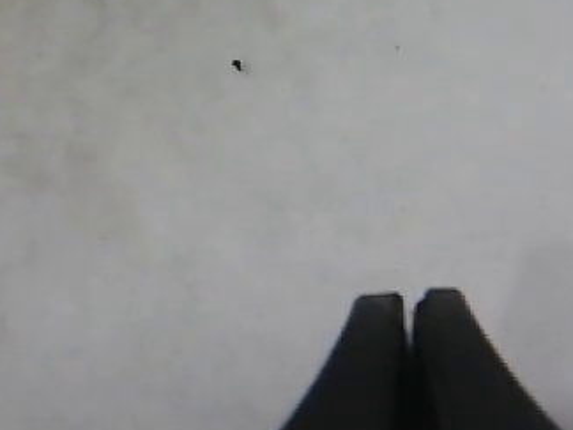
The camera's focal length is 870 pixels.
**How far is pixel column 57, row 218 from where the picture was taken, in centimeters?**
The camera is 20.8 centimeters from pixel column 57, row 218.

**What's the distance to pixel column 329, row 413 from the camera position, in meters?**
That's 0.096 meters.

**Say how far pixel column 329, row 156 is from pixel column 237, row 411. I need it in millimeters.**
That's roughly 53 millimeters.

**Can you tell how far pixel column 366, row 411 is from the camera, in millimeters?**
Around 93 millimeters.

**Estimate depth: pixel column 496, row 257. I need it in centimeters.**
Pixel column 496, row 257 sits about 16.1 centimeters away.

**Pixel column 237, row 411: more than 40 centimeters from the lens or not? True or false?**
false

